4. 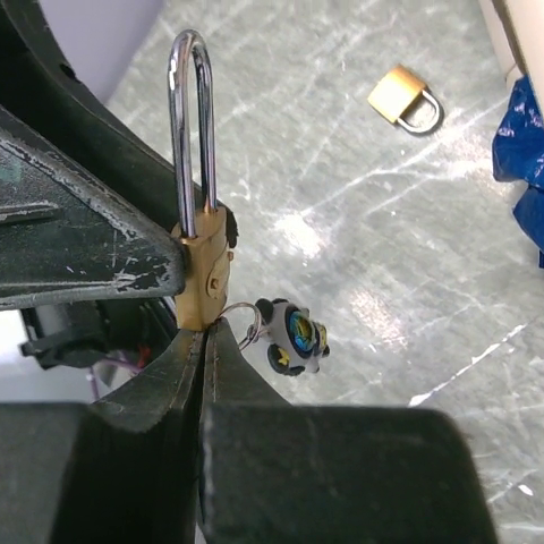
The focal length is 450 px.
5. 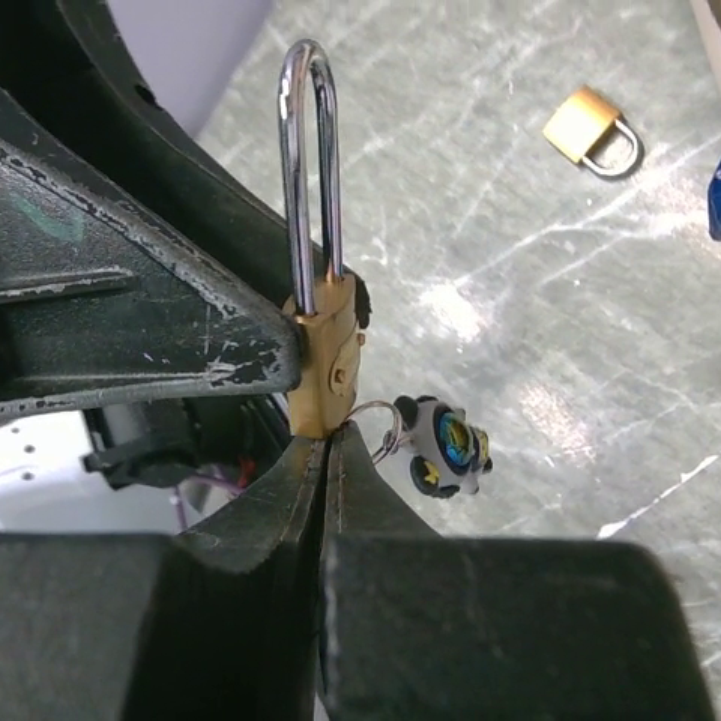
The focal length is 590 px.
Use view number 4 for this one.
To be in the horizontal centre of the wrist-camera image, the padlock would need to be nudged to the left.
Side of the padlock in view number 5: right.
